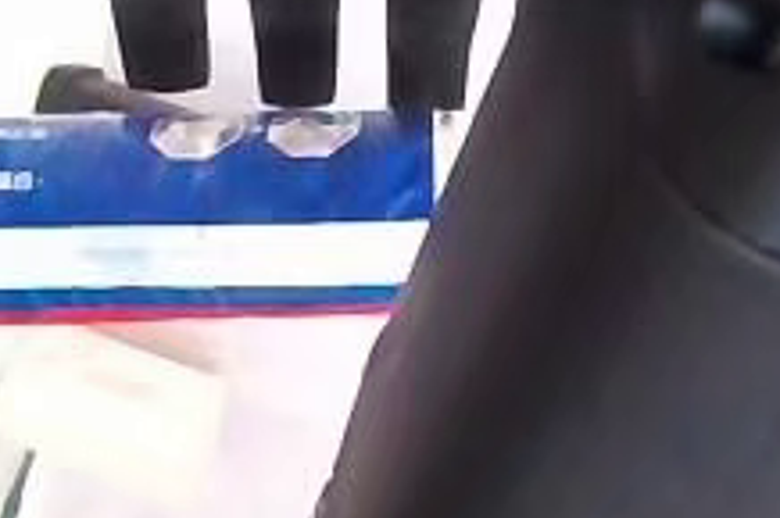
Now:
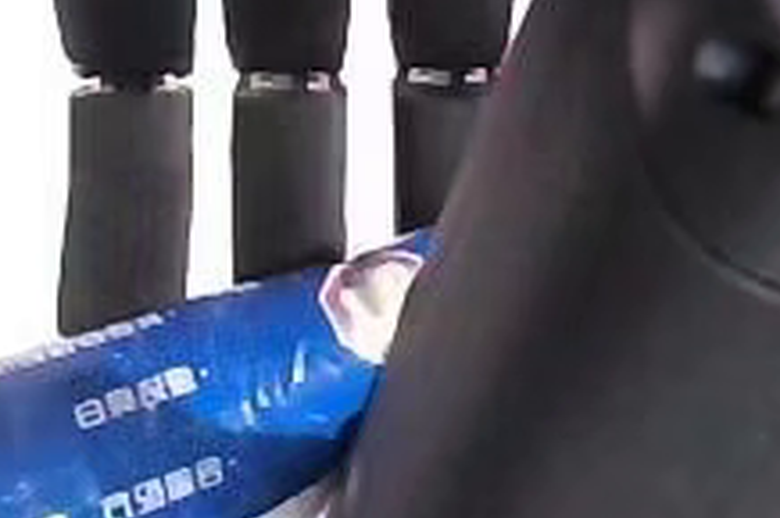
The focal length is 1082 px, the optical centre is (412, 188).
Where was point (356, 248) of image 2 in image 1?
moved
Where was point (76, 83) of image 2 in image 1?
moved
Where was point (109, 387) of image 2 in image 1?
moved
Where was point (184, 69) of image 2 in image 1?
moved
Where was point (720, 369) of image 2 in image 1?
on the gripper
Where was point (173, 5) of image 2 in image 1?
on the gripper
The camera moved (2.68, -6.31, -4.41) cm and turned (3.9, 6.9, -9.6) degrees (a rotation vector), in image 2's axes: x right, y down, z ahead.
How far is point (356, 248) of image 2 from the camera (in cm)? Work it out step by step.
Match in image 1: it moved, so can't triangulate
Depth ≈ 6.1 cm
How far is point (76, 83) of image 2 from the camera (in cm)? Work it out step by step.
Match in image 1: it moved, so can't triangulate
Depth ≈ 4.6 cm
